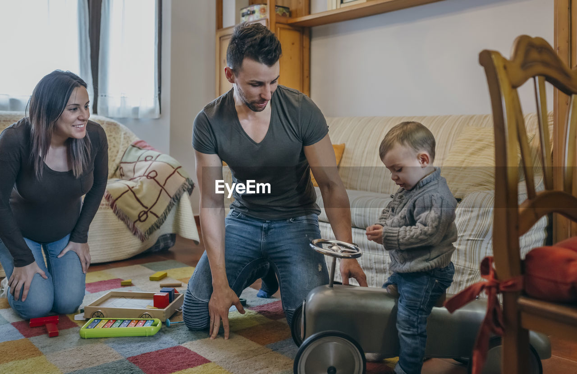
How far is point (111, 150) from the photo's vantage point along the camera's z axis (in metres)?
3.41

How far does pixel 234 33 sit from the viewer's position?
1583 mm

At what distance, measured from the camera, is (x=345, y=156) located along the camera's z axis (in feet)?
10.4

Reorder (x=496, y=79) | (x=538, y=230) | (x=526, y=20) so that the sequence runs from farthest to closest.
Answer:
(x=526, y=20)
(x=538, y=230)
(x=496, y=79)

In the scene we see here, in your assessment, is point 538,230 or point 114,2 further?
point 114,2

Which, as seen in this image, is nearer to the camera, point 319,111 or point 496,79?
point 496,79

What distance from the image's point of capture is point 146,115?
164 inches

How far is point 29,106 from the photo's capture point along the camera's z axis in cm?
188

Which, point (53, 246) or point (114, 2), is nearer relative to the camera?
point (53, 246)

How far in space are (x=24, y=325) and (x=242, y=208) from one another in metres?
0.89

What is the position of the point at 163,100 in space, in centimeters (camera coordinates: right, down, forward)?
(-106, -73, 427)

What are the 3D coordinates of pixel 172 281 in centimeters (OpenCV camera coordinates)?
(-56, 46, 243)

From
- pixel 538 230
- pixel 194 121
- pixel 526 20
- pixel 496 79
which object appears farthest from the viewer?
pixel 526 20

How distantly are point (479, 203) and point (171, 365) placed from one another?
128 centimetres

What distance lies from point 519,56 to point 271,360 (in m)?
1.12

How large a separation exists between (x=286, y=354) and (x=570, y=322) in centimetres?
100

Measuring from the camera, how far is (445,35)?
321 cm

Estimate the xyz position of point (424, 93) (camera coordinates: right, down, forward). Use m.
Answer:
(0.91, -0.62, 3.35)

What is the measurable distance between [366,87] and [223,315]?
8.19 ft

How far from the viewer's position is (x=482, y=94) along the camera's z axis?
3033 millimetres

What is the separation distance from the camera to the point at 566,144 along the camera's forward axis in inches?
40.3

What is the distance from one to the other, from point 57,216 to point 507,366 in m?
1.70

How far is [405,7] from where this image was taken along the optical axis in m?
3.40
